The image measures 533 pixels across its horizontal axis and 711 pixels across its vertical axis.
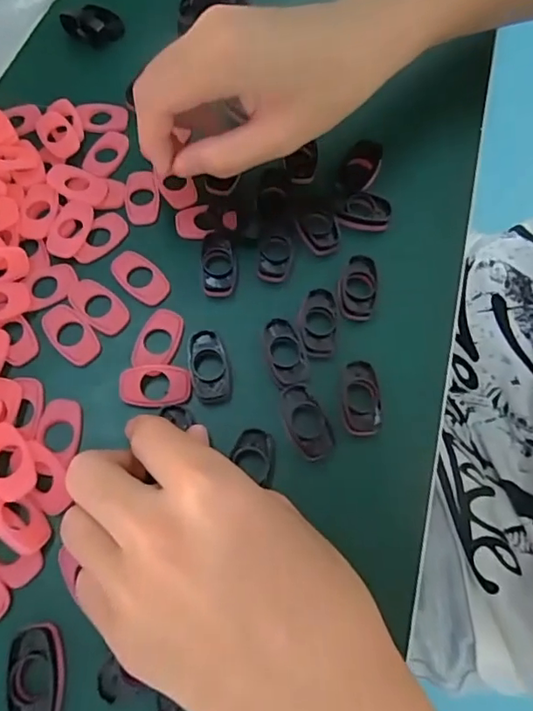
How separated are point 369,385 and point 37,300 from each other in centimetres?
16.5

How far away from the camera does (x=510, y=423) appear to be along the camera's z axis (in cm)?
40.5

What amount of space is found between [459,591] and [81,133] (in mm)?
357

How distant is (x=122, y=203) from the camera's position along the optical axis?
283 millimetres

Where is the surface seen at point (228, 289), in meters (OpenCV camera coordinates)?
(-0.020, -0.035, 0.274)

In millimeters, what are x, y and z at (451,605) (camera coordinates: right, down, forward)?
(111, 148, 375)

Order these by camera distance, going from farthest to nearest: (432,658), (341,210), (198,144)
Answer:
(432,658) > (341,210) > (198,144)

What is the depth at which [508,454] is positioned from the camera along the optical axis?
404 millimetres

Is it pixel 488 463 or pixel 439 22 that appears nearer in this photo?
pixel 439 22

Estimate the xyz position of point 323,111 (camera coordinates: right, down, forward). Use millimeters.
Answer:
(26, -109, 231)

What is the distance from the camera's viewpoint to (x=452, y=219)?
289 millimetres

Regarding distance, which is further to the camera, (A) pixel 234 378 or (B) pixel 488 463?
(B) pixel 488 463

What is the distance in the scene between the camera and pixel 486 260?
16.73 inches

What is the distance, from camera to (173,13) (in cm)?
40.2

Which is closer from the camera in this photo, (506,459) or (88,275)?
(88,275)

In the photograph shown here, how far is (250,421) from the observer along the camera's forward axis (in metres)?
0.26

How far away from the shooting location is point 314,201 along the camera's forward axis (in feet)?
0.96

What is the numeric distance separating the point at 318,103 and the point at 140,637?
0.21m

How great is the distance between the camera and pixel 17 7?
29.1cm

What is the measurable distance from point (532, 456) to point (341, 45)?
0.29 metres

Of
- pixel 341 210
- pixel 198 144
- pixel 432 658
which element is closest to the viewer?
pixel 198 144

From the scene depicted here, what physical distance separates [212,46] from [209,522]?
0.581 ft

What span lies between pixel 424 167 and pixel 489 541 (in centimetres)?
22.3
